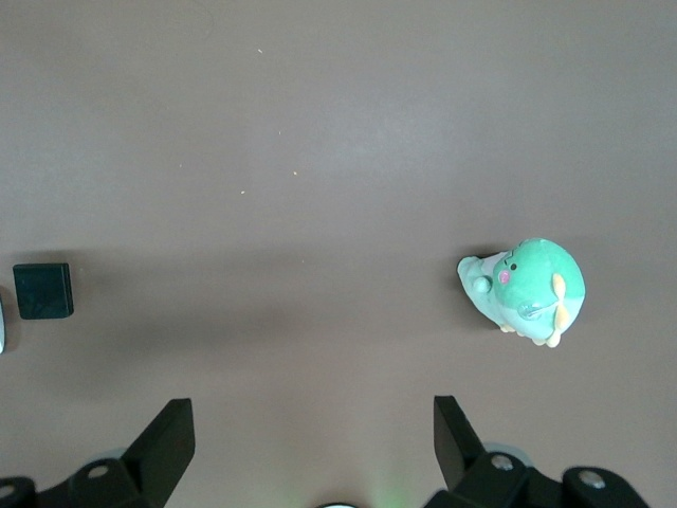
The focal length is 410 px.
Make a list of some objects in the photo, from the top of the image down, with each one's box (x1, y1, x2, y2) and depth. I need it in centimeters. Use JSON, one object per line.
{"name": "turquoise plush toy", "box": [458, 238, 585, 347], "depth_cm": 47.2}
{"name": "black square box", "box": [13, 264, 74, 320], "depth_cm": 60.4}

